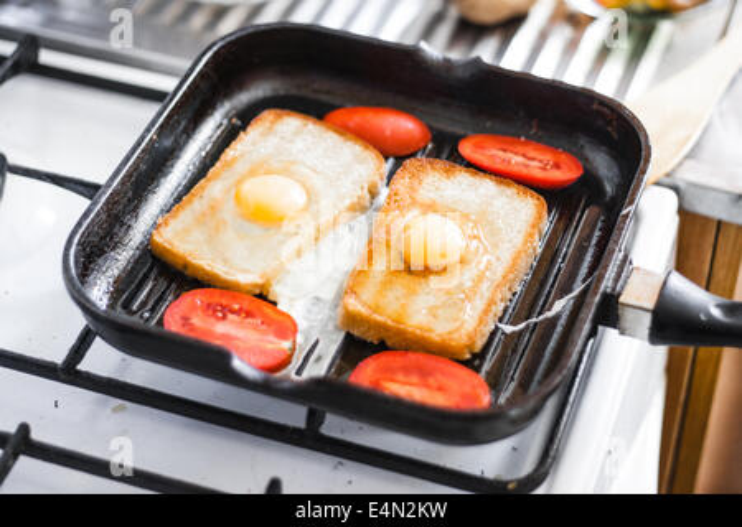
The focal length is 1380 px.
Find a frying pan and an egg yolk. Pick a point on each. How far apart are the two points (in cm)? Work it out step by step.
Frying pan: at (449, 114), depth ≈ 77.4 cm
Egg yolk: at (269, 198), depth ≈ 71.0 cm
Difference across the image ≈ 10.8 cm
Depth difference = 77.4 − 71.0 = 6.4 cm
Distance = √(difference across the image² + depth difference²) = √(10.8² + 6.4²) = 12.6 cm
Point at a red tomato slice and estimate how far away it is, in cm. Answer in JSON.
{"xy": [422, 379], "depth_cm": 63.8}
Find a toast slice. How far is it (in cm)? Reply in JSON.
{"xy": [258, 244], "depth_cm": 70.2}
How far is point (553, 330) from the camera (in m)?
0.666
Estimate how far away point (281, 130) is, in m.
0.757
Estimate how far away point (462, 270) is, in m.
0.685
